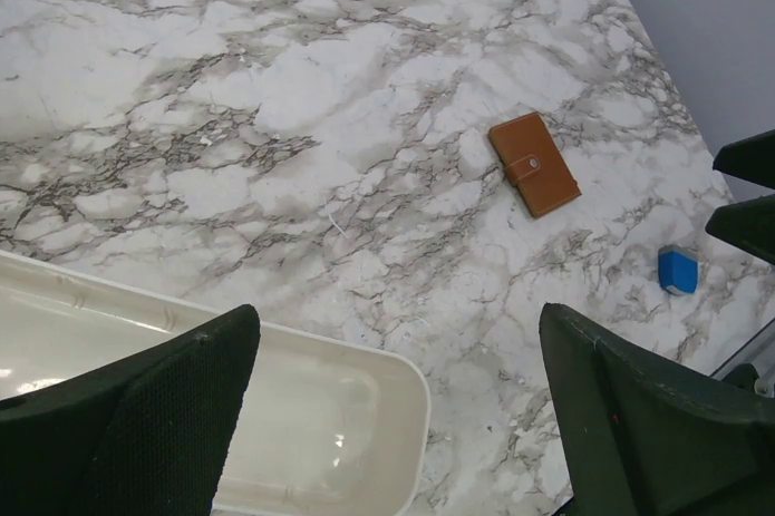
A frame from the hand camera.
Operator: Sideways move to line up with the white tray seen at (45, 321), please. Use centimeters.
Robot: left 22.9
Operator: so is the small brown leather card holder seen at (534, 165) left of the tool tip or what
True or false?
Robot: false
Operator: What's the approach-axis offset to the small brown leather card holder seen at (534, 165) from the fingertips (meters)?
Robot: 0.309
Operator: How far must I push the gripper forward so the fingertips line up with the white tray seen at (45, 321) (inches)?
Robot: 3.2
